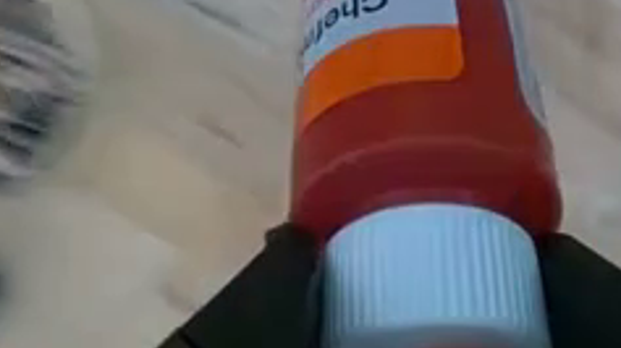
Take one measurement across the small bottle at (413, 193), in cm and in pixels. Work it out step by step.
Real span ≈ 3.2 cm
Edge pixels: (292, 193), (556, 193)
Apparent span = 556 − 292 = 264 px
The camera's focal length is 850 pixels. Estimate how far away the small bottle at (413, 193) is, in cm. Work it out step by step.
Depth = focal length × real span / apparent span = 850 × 3.2 / 264 = 10.3 cm
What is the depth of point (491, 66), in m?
0.107
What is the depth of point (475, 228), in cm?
9.5
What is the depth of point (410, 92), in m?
0.103
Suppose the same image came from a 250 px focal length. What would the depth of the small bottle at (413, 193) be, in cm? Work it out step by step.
Depth = focal length × real span / apparent span = 250 × 3.2 / 264 = 3.0 cm
